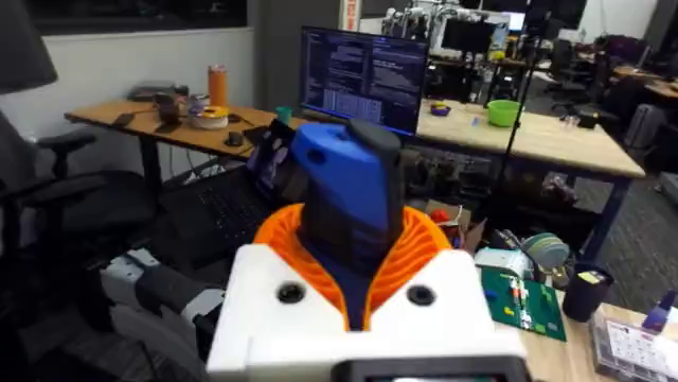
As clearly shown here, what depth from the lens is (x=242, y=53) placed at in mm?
3385

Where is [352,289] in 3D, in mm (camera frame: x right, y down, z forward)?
(4, 46, 171)

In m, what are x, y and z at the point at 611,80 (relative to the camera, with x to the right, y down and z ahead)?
(3.958, -1.557, 5.707)

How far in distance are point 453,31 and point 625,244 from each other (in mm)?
3317

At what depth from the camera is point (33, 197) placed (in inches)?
55.70

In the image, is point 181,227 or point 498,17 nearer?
point 181,227

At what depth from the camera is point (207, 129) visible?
1.948 metres

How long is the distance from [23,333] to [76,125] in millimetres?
1094

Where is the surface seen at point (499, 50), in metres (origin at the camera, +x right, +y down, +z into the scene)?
(2.111, -1.832, 5.247)

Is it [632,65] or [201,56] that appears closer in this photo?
[201,56]

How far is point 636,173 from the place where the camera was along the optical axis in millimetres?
1932

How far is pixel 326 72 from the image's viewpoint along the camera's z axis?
1.714 meters

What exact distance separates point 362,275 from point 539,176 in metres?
2.738

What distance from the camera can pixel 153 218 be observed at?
6.101 feet

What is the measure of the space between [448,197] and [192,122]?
1.818 m

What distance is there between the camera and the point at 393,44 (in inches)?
58.16

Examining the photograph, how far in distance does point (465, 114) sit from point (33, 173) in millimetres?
2496

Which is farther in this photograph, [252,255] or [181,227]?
[181,227]

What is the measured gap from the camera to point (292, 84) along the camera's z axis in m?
3.306

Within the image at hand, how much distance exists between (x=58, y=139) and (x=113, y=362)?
3.727 feet

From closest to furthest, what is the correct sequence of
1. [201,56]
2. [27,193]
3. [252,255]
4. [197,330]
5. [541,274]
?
[252,255]
[197,330]
[541,274]
[27,193]
[201,56]

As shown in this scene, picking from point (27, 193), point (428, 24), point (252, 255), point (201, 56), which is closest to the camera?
point (252, 255)

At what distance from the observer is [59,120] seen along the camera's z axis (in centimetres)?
206.9
